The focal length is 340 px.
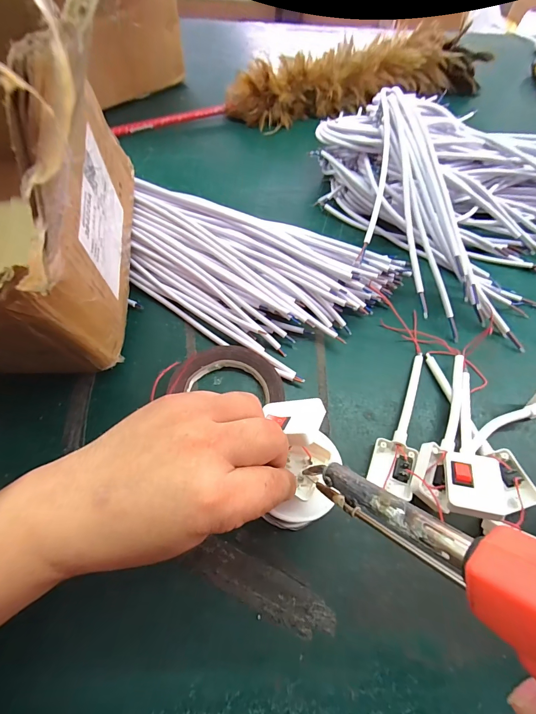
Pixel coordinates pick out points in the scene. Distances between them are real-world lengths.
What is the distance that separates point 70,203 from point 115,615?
0.944 feet

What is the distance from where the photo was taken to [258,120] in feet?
1.908

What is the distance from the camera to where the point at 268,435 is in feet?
0.593

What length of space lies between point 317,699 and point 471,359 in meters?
0.335

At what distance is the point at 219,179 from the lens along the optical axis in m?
0.518

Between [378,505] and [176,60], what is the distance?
802 mm

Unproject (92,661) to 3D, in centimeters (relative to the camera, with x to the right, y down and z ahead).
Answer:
(-12.3, 21.3, 23.8)

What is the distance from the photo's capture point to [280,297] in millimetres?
368

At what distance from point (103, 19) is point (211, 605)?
0.800 m

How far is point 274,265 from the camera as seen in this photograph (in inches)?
15.09

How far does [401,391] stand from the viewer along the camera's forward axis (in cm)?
34.6

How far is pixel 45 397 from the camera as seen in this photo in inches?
12.54

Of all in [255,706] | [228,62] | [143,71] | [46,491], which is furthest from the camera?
[228,62]

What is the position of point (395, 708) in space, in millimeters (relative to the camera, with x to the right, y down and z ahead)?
(86, 237, 229)

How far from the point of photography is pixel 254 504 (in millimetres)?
165

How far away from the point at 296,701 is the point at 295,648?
28 millimetres

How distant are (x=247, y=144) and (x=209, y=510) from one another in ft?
1.966

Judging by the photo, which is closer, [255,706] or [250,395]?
[250,395]

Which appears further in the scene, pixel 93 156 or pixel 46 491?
pixel 93 156

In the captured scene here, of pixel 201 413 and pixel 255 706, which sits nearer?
pixel 201 413

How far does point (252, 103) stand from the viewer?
1.866 ft

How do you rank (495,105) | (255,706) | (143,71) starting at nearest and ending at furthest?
(255,706)
(143,71)
(495,105)

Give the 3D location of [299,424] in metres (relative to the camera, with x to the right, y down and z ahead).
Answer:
(0.021, 0.044, 0.220)
